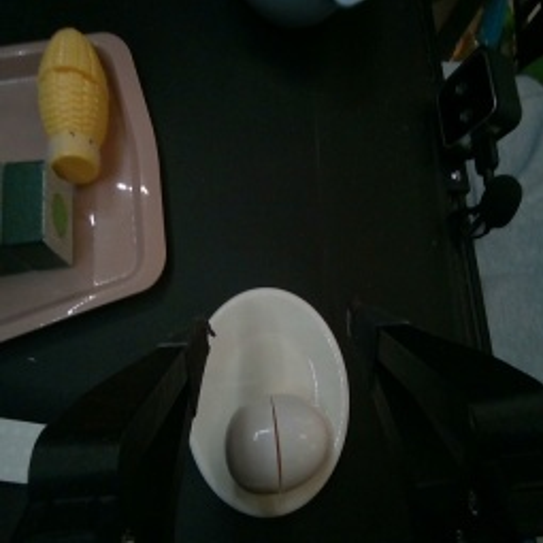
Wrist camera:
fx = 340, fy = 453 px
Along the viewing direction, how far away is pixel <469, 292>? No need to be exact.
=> about 271 mm
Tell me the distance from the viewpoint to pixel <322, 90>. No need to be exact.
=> about 299 mm
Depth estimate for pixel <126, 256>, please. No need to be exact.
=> about 242 mm
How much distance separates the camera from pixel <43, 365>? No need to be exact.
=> about 221 mm
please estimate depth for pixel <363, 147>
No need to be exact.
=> about 290 mm
